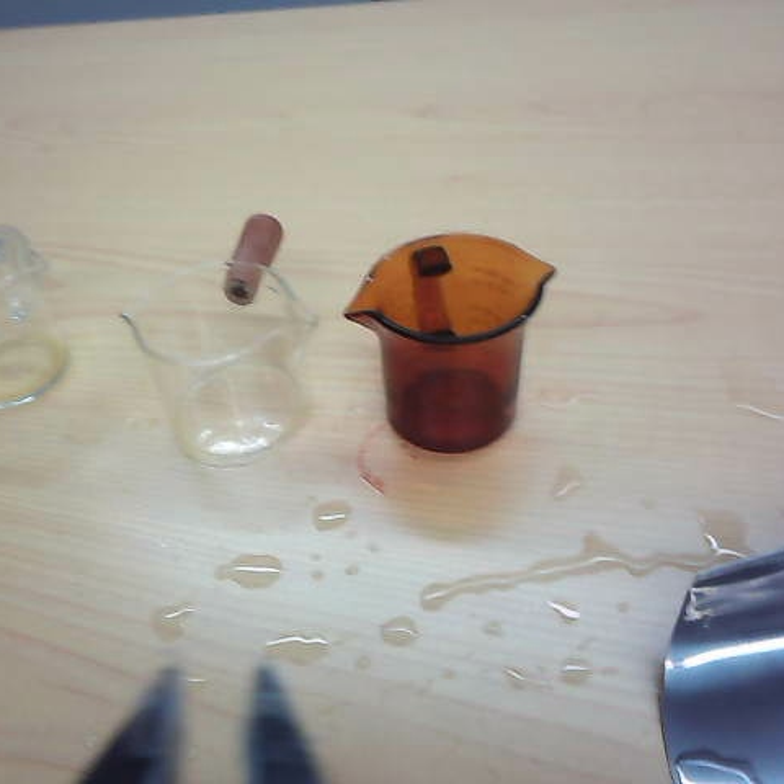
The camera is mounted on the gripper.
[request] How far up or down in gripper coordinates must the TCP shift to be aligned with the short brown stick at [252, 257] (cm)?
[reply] down by 3.5
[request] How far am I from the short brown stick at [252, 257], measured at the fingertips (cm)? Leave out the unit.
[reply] 23.7
